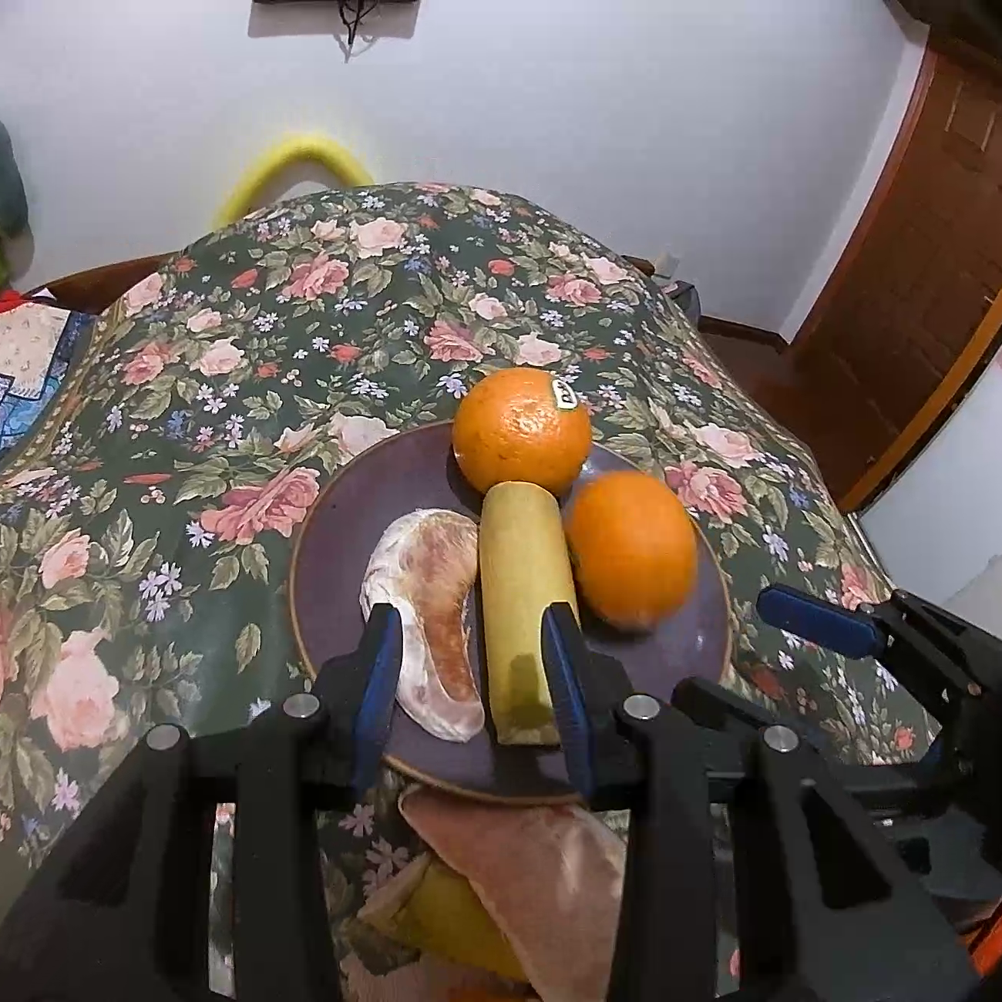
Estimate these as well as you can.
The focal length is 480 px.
Is the orange at x=522, y=425 narrow enough to grasp if the fingers open to 10 centimeters?
A. No
B. Yes
B. Yes
Work out the camera-relative left/right, up/down and forward/back move that takes the dark purple plate at x=411, y=471 to the spot where the orange at x=522, y=425 is.
A. right by 5.2 centimeters; up by 1.9 centimeters; back by 2.2 centimeters
B. left by 5.2 centimeters; up by 1.9 centimeters; back by 2.2 centimeters
A. right by 5.2 centimeters; up by 1.9 centimeters; back by 2.2 centimeters
